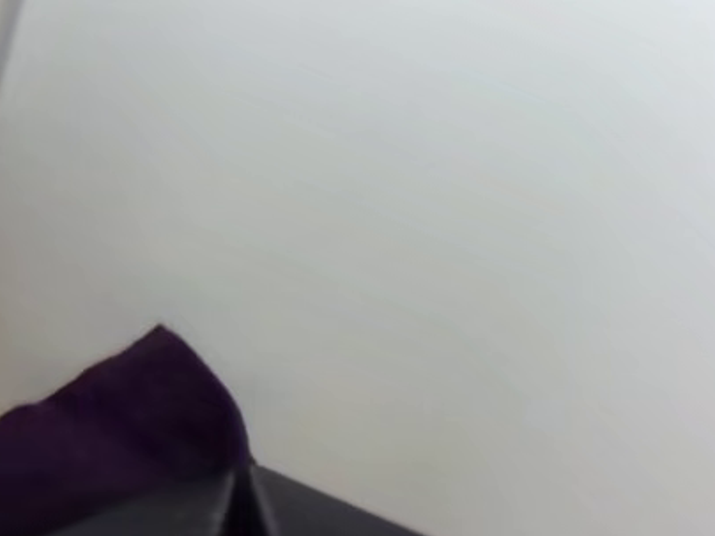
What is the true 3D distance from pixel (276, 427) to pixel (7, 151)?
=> I'd say 376 mm.
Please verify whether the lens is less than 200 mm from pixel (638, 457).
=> No
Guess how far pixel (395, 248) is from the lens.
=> It's roughly 499 mm from the lens.
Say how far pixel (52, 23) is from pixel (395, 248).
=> ~373 mm
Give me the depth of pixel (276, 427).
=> It's roughly 550 mm from the lens.
